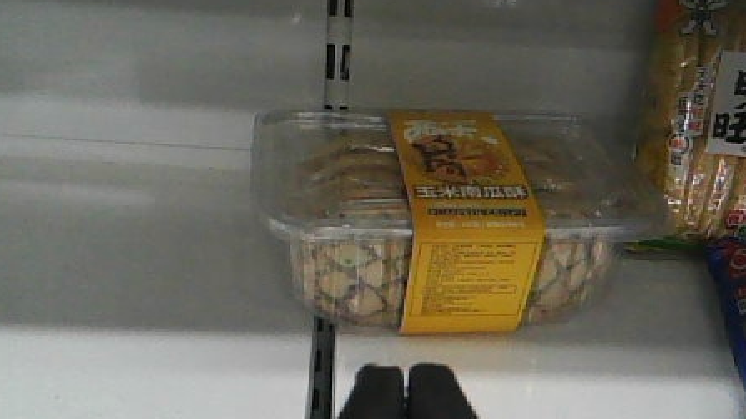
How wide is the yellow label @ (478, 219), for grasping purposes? 73 millimeters wide.
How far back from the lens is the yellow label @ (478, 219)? 447 millimeters or so.
